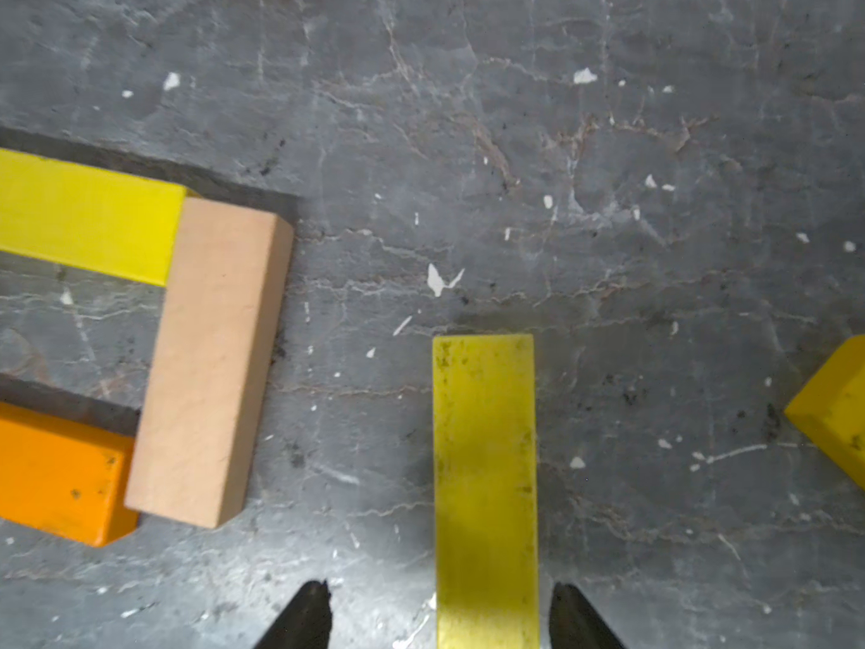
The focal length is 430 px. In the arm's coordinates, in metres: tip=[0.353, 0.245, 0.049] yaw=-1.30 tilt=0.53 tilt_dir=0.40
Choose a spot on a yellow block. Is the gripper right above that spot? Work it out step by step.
Yellow block: pixel (486, 537)
Going straight down, the gripper lands at: (454, 557)
Error right in the picture ≈ 0.009 m
Error up in the picture ≈ 0.006 m
Picture right, in the arm's axes = (cos(yaw), sin(yaw)) = (cos(-1.30), sin(-1.30)) = (0.267, -0.964)
Picture up, in the arm's axes = (-sin(yaw), cos(yaw)) = (0.964, 0.267)
Move = error right · picture right + error up · picture up = 0.009 · (0.267, -0.964) + 0.006 · (0.964, 0.267) = (0.008, -0.007) m
New position = tip + move = (0.353, 0.245) + (0.008, -0.007) = (0.361, 0.238) m
Distance to move = √(0.008² + (-0.007)²) = 0.011 m
Lined up (within 0.02 m)? 0.011 < 0.02, so yes
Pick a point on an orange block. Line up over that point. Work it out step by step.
Orange block: pixel (35, 468)
Going straight down, the gripper lands at: (454, 557)
Error right in the picture ≈ -0.129 m
Error up in the picture ≈ 0.020 m
Picture right, in the arm's axes = (cos(yaw), sin(yaw)) = (cos(-1.30), sin(-1.30)) = (0.267, -0.964)
Picture up, in the arm's axes = (-sin(yaw), cos(yaw)) = (0.964, 0.267)
Move = error right · picture right + error up · picture up = -0.129 · (0.267, -0.964) + 0.020 · (0.964, 0.267) = (-0.015, 0.130) m
New position = tip + move = (0.353, 0.245) + (-0.015, 0.130) = (0.338, 0.375) m
Distance to move = √((-0.015)² + 0.130²) = 0.131 m
Lined up before moving (within 0.02 m)? 0.131 ≥ 0.02, so no
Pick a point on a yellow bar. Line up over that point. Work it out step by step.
Yellow bar: pixel (64, 213)
Going straight down, the gripper lands at: (454, 557)
Error right in the picture ≈ -0.121 m
Error up in the picture ≈ 0.094 m
Picture right, in the arm's axes = (cos(yaw), sin(yaw)) = (cos(-1.30), sin(-1.30)) = (0.267, -0.964)
Picture up, in the arm's axes = (-sin(yaw), cos(yaw)) = (0.964, 0.267)
Move = error right · picture right + error up · picture up = -0.121 · (0.267, -0.964) + 0.094 · (0.964, 0.267) = (0.058, 0.142) m
New position = tip + move = (0.353, 0.245) + (0.058, 0.142) = (0.411, 0.387) m
Distance to move = √(0.058² + 0.142²) = 0.153 m
Lined up before moving (within 0.02 m)? 0.153 ≥ 0.02, so no
